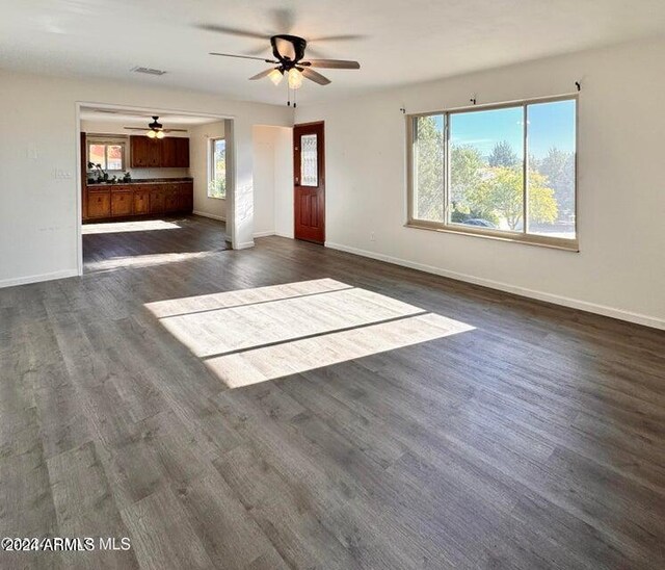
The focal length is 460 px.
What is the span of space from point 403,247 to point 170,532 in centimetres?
551

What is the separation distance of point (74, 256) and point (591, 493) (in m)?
6.32

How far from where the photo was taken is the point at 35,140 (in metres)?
5.71

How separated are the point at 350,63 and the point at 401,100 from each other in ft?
8.52

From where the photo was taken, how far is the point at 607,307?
4.59 metres

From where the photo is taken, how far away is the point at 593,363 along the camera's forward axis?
345 cm

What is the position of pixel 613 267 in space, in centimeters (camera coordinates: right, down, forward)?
(274, -17, 450)

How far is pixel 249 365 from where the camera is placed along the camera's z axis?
11.1ft

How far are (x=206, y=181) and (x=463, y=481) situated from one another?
1176 cm

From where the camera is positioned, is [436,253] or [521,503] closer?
[521,503]

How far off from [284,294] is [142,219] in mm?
8073

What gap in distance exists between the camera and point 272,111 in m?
8.35

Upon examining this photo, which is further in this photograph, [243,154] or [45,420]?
[243,154]

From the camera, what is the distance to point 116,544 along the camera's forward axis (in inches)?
68.5

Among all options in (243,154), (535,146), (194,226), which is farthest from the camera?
(194,226)

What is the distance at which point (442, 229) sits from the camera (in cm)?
626

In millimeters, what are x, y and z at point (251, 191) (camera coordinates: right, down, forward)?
(-1453, -1677, 8336)

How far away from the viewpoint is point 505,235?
5.51 metres

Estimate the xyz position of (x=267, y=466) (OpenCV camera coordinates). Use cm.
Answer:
(-31, 87, 222)

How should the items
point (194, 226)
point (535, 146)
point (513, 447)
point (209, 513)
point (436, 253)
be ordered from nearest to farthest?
point (209, 513) → point (513, 447) → point (535, 146) → point (436, 253) → point (194, 226)

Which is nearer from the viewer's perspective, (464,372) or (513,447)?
(513,447)

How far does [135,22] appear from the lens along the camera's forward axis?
12.3ft

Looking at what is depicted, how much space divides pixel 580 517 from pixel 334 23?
146 inches
